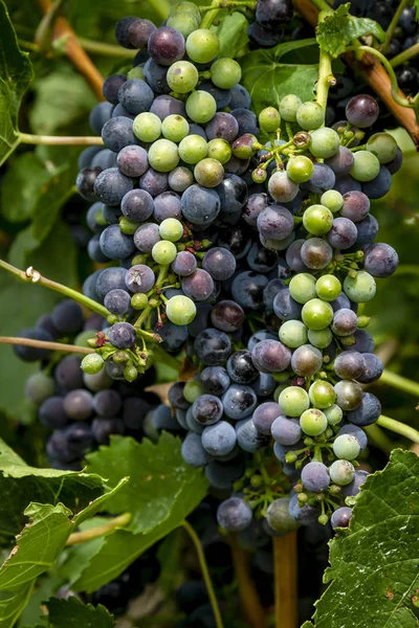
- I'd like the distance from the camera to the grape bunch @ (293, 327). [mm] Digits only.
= 428
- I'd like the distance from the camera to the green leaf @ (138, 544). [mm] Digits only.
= 512
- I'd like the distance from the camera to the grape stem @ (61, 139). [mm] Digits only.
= 504
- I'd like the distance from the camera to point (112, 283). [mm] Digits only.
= 438
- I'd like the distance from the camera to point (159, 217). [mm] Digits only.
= 431
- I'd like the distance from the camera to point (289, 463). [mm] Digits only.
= 434
